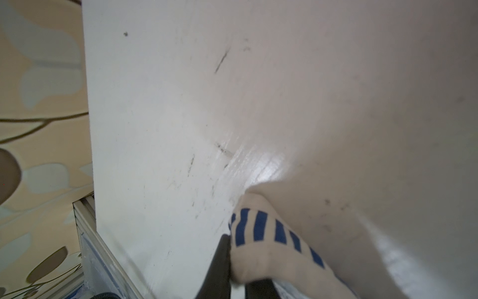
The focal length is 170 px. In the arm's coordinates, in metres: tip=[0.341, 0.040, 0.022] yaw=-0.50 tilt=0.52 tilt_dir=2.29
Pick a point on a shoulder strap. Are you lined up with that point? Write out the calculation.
Shoulder strap: pixel (259, 232)
Going straight down, the gripper lands at: (250, 224)
Error right in the picture: about 0.014 m
Error up in the picture: about 0.018 m (measured in the arm's xy plane; from this camera angle, the point appears below the landing spot)
Picture right, in the arm's axes = (cos(yaw), sin(yaw)) = (cos(-0.50), sin(-0.50)) = (0.878, -0.479)
Picture up, in the arm's axes = (-sin(yaw), cos(yaw)) = (0.479, 0.878)
Move = error right * picture right + error up * picture up = 0.014 * (0.878, -0.479) + 0.018 * (0.479, 0.878) = (0.021, 0.009) m
Goal = tip + move = (0.341, 0.040) + (0.021, 0.009) = (0.362, 0.049) m
Distance to move = sqrt(0.021^2 + 0.009^2) = 0.023 m
Lined up (within 0.02 m)? 0.023 >= 0.02, so no
